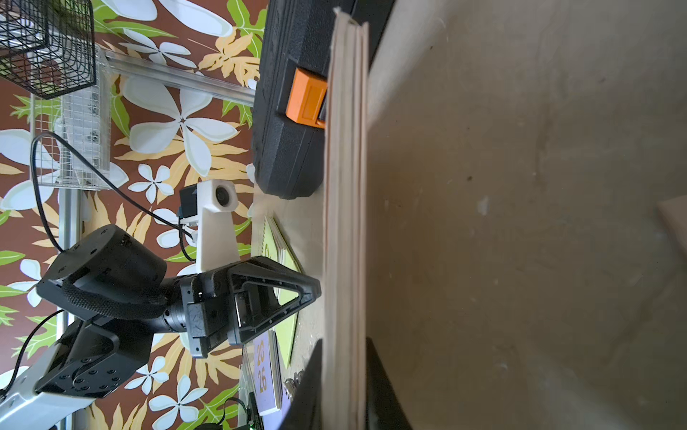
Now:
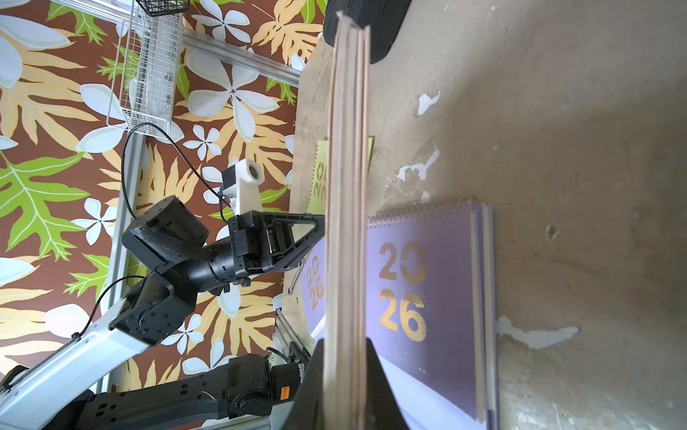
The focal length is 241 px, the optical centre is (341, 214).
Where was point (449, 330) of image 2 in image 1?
out of view
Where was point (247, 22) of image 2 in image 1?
[187, 52]
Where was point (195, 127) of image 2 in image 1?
[141, 167]
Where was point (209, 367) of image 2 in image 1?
[177, 401]
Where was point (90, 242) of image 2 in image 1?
[33, 304]
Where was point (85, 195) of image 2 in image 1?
[20, 257]
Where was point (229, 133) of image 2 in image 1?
[181, 170]
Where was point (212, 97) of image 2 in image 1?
[158, 130]
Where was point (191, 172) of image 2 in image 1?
[141, 217]
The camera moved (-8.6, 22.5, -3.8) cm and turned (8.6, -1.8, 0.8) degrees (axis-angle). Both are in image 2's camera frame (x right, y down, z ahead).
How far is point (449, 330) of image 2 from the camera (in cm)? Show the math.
Match in image 1: out of view, so can't triangulate
Depth: about 17.9 cm
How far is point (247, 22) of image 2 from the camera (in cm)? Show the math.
Match in image 1: (187, 52)
Lens distortion: small, but non-square pixels can throw off triangulation
Depth: about 64.3 cm
